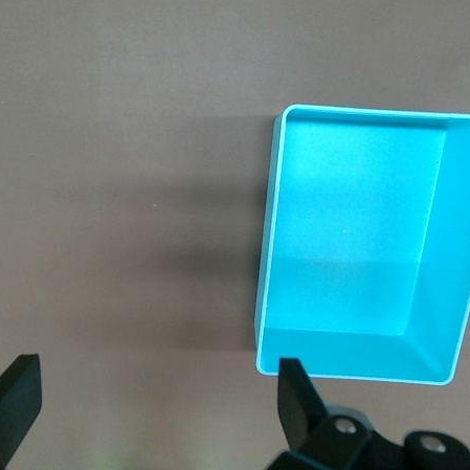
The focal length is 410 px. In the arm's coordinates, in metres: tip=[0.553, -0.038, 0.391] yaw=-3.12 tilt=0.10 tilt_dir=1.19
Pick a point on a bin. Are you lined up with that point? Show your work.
Bin: pixel (356, 208)
Spot straight below the gripper: (190, 203)
Error right in the picture ≈ 0.222 m
Error up in the picture ≈ -0.009 m
Picture right, in the arm's axes = (cos(yaw), sin(yaw)) = (cos(-3.12), sin(-3.12)) = (-1.000, -0.022)
Picture up, in the arm's axes = (-sin(yaw), cos(yaw)) = (0.022, -1.000)
Move = error right × picture right + error up × picture up = 0.222 × (-1.000, -0.022) + (-0.009) × (0.022, -1.000) = (-0.222, 0.004) m
Target = tip + move = (0.553, -0.038) + (-0.222, 0.004) = (0.331, -0.034) m
Distance to move = √((-0.222)² + 0.004²) = 0.222 m
Lined up (within 0.02 m)? 0.222 ≥ 0.02, so no
